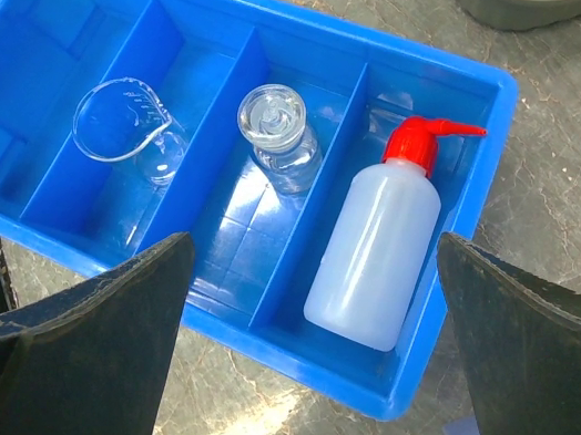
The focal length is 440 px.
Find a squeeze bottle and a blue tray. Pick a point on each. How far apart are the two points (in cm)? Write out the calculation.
Squeeze bottle: pixel (359, 297), depth ≈ 24.5 cm
Blue tray: pixel (83, 14), depth ≈ 35.2 cm
Offset across the image ≈ 29.7 cm
Depth offset = 35.2 - 24.5 = 10.7 cm
Total distance = √(offset across the image² + depth offset²) = √(29.7² + 10.7²) = 31.6 cm
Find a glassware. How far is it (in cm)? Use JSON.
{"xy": [123, 123], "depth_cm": 32.5}
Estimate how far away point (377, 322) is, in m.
0.24
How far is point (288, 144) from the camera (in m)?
0.24
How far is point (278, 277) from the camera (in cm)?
26.4
